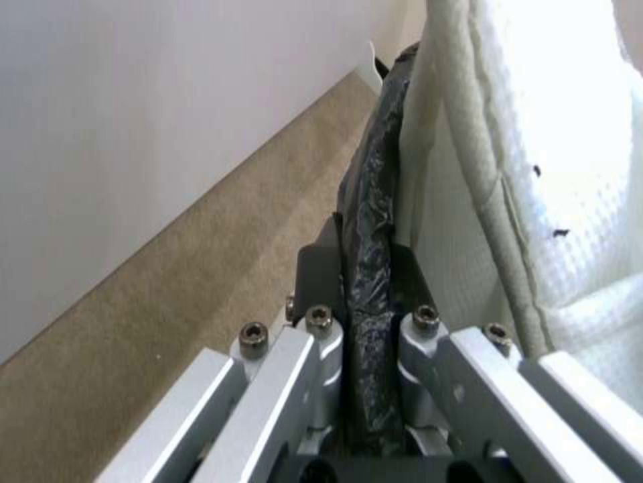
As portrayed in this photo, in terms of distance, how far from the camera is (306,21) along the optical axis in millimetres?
623

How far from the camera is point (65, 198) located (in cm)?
32.8

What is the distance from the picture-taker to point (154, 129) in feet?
1.29

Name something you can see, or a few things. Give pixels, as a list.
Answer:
- liner [366,221]

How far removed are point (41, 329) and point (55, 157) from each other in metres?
0.21

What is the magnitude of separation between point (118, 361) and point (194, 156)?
9.71 inches

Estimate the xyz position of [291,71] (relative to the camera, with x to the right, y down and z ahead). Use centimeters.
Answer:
(-6.1, -26.7, 69.4)

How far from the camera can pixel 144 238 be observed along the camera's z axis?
1.687 ft

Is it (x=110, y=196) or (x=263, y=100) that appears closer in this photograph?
(x=110, y=196)

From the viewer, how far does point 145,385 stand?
0.44m

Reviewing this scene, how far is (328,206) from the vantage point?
80.5cm

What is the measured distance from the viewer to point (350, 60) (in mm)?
1132

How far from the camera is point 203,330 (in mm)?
513

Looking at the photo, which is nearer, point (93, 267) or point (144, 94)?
point (144, 94)

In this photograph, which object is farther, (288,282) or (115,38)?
(288,282)

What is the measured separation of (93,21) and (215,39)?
169mm

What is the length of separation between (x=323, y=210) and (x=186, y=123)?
1.287 feet

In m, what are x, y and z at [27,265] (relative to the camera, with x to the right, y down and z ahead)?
(-0.297, 0.020, 0.329)
